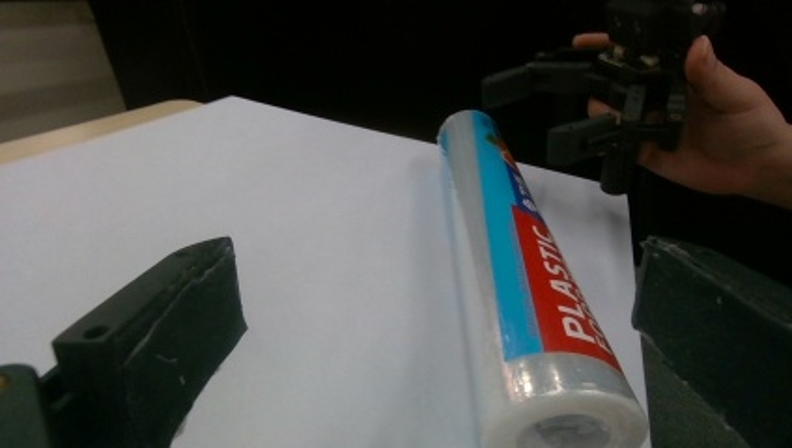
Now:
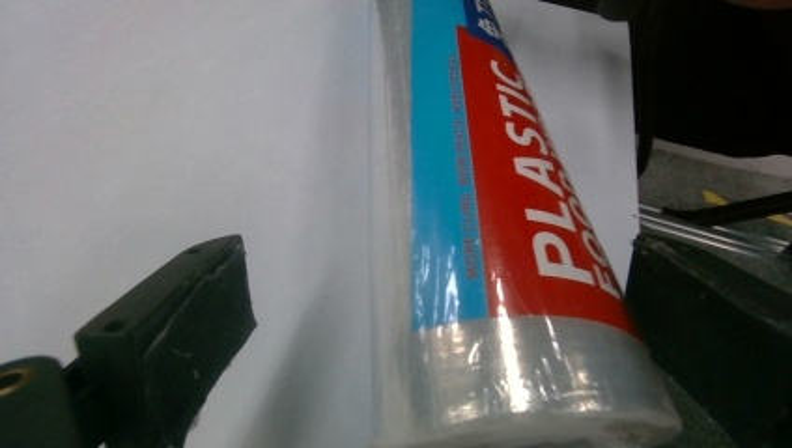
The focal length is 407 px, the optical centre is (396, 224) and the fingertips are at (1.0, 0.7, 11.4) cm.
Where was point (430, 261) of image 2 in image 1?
[508, 331]
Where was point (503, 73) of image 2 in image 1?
[540, 233]
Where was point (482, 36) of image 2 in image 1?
[526, 211]
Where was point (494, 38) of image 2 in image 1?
[533, 211]
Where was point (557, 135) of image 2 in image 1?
[576, 271]
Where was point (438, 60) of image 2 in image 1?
[501, 226]
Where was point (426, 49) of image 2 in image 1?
[494, 219]
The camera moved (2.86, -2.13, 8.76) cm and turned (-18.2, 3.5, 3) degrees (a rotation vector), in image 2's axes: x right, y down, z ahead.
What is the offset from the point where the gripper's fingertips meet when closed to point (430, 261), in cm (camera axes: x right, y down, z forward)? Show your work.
Match in image 1: (508, 331)
Lens distortion: small
With the camera's turn undone = (508, 331) rotated by (18.2, -3.5, -3) degrees = (481, 194)
Disparity in y = 194 - 261 = -67 px
Pixels from centre = 194 - 224 = -30 px
Depth = (focal length * move down - pixels from centre * move ahead) / disparity = (407 * (-2.13) - (-30) * 8.76) / (-67) = (-866.91 - (-262.8)) / (-67) = -604.11 / (-67) = 9.0 cm
Right of the camera = (x - centre x) * depth / focal length = (430 - 396) * 9.0 / 407 = 0.8 cm
Down from the camera = (y - centre y) * depth / focal length = (261 - 224) * 9.0 / 407 = 0.8 cm
From the fingertips = (right, down, depth) - fingertips = (0.8, 0.8, 9.0) - (1.0, 0.7, 11.4) = (-0.2, 0.1, -2.4) cm
Between the fingers? yes
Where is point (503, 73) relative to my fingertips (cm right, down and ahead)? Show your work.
Match in image 1: (540, 233)
Lens distortion: small, but the point shifts too little to triangulate reliably
Estimated depth ≈ 12.0 cm
Right of the camera = (x - centre x) * depth / focal length = (503 - 396) * 12.0 / 407 = 3.2 cm
Down from the camera = (y - centre y) * depth / focal length = (73 - 224) * 12.0 / 407 = -4.5 cm
From the fingertips = (right, down, depth) - fingertips = (3.2, -4.5, 12.0) - (1.0, 0.7, 11.4) = (2.2, -5.2, 0.6) cm
Between the fingers? no
